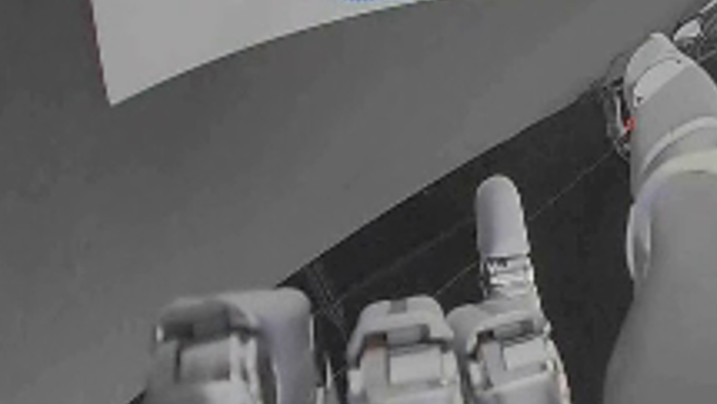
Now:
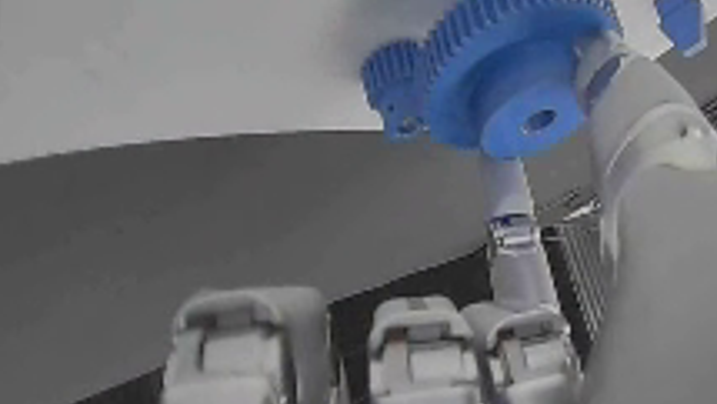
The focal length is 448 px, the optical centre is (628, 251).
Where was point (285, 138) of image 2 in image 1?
out of view
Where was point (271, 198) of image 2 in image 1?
[495, 38]
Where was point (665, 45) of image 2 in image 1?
out of view
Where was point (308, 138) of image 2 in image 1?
out of view
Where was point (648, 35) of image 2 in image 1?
out of view
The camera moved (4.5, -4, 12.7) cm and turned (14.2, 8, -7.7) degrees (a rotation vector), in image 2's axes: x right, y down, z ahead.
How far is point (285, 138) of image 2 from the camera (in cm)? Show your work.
Match in image 1: out of view, so can't triangulate
Estimated depth ≈ 14.1 cm
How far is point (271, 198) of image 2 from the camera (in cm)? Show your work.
Match in image 1: (495, 38)
Lens distortion: too large to triangulate
Estimated depth ≈ 16.9 cm
